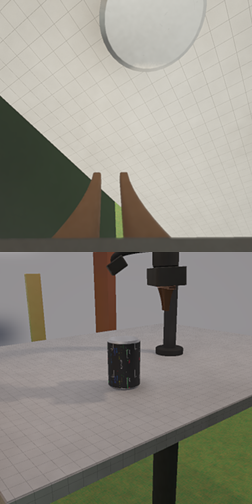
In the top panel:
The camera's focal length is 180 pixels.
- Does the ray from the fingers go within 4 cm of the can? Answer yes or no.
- no
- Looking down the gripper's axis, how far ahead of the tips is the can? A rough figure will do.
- 6 cm
